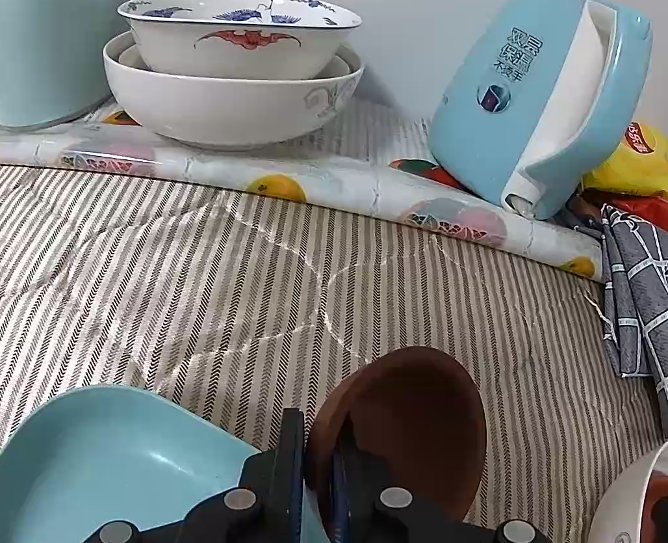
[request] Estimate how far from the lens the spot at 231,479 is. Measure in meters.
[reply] 0.130
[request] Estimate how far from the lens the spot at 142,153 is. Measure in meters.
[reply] 0.239
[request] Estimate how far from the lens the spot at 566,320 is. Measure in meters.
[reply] 0.268
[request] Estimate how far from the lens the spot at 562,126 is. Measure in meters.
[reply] 0.230
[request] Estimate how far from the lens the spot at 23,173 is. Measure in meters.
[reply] 0.231
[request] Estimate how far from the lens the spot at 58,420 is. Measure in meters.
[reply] 0.118
